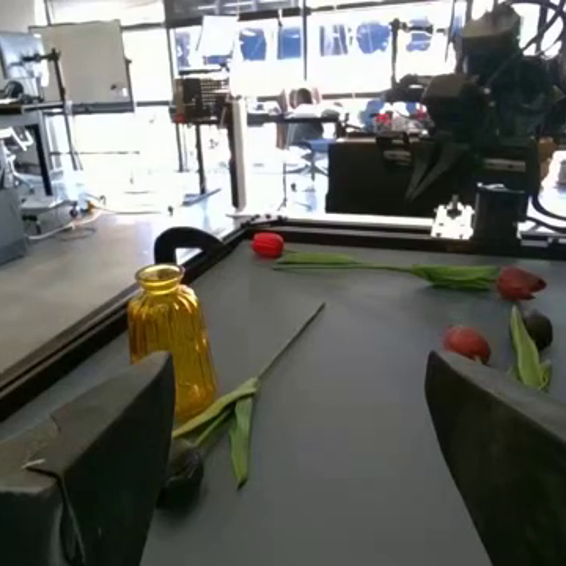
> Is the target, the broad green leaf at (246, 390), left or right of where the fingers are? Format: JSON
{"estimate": "left"}
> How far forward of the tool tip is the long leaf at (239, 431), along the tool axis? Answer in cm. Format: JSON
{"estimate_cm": 20.7}
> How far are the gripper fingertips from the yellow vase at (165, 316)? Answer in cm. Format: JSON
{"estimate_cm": 25.6}
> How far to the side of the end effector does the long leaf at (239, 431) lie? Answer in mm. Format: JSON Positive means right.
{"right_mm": -21}
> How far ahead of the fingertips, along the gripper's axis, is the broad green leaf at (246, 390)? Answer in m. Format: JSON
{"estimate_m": 0.250}
